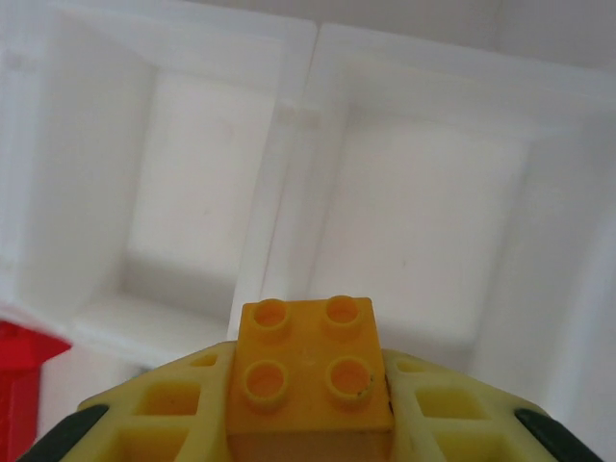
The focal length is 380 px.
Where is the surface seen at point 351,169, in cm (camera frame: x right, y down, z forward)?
(2.6, -3.5, 21.4)

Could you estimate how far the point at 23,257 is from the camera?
0.170m

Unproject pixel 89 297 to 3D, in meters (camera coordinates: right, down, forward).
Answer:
(-0.122, 0.037, 0.210)

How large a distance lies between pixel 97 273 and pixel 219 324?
7.5 cm

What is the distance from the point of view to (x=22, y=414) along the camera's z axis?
0.835 ft

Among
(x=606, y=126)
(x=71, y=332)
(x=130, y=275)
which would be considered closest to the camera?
(x=606, y=126)

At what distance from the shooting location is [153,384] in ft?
0.229

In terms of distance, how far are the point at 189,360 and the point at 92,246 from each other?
0.156m

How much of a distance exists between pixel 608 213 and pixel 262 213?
0.125 meters

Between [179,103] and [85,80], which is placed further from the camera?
[179,103]

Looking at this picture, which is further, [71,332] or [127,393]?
[71,332]

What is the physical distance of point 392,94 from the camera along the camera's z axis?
7.04 inches

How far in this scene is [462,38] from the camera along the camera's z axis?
0.650 feet

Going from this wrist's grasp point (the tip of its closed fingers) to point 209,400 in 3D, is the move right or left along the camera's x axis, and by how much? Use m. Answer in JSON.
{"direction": "left", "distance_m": 0.018}

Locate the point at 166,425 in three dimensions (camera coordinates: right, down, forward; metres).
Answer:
(-0.022, 0.030, 0.058)

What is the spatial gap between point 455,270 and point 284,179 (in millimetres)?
119

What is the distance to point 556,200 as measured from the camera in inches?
6.45

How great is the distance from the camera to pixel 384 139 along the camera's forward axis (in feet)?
0.688

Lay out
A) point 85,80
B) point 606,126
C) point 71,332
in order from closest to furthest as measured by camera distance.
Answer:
point 606,126
point 85,80
point 71,332

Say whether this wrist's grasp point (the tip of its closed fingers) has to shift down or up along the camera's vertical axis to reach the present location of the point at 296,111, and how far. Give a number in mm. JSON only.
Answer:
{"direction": "up", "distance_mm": 80}

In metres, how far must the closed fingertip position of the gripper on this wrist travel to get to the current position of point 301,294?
0.119

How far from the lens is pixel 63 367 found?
0.263 m

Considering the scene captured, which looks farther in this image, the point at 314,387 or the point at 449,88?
the point at 449,88

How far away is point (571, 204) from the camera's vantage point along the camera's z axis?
153 millimetres

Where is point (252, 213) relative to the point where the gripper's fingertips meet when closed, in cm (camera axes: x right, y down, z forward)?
(-2.2, -4.1, 5.6)

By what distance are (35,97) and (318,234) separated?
0.477 ft

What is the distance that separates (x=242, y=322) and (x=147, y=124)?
7.48 inches
